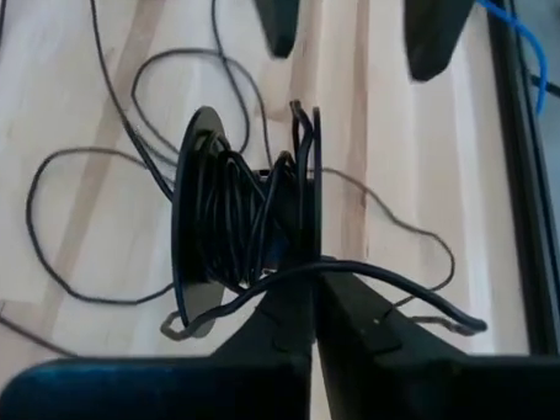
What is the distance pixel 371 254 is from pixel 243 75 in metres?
0.148

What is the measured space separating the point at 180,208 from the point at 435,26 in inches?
3.16

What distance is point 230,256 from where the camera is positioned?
0.118 meters

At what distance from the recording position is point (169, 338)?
0.200 metres

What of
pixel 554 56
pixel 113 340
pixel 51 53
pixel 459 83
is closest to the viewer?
pixel 113 340

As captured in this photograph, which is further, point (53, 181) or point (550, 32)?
point (550, 32)

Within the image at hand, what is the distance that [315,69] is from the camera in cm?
29.8

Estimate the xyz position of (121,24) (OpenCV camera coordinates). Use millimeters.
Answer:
(-101, -118, 250)

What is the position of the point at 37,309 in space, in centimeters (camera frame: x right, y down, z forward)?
(-11.5, 4.7, 18.4)

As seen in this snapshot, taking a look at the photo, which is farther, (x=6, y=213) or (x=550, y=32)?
(x=550, y=32)

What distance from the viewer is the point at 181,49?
0.260 meters

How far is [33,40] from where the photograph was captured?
225 millimetres

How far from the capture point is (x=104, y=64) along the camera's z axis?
0.236 m

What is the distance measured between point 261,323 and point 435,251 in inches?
9.56

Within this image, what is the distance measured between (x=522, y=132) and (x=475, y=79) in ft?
0.214

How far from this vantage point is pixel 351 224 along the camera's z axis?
26.4 cm

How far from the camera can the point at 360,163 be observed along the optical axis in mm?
283
